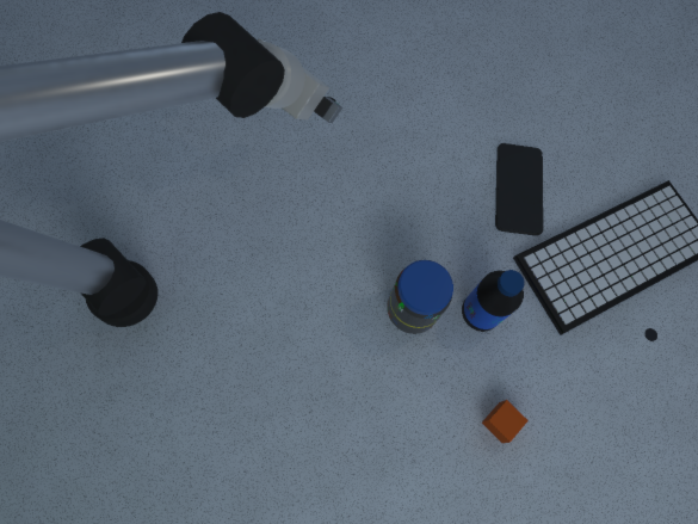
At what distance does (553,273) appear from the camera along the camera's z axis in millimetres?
855

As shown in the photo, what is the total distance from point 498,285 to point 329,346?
0.247 meters

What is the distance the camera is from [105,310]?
73.3cm

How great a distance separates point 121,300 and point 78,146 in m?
0.297

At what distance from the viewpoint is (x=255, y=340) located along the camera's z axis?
82.0 centimetres

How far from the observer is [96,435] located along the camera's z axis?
30.41 inches

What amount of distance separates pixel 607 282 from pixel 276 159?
1.735 feet

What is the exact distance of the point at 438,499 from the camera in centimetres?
76.6

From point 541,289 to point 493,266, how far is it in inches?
2.97

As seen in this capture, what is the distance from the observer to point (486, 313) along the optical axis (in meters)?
0.763

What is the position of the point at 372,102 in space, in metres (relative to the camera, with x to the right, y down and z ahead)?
(0.039, -0.260, 0.955)

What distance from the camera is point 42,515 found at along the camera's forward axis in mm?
741

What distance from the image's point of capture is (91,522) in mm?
741

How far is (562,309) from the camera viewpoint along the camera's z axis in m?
0.838

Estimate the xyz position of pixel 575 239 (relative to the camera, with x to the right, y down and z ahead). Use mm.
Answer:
(341, -34, 875)

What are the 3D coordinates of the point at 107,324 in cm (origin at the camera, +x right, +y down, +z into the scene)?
(-31.5, 8.1, 80.9)

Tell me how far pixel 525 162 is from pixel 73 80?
687mm

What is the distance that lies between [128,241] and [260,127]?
260mm
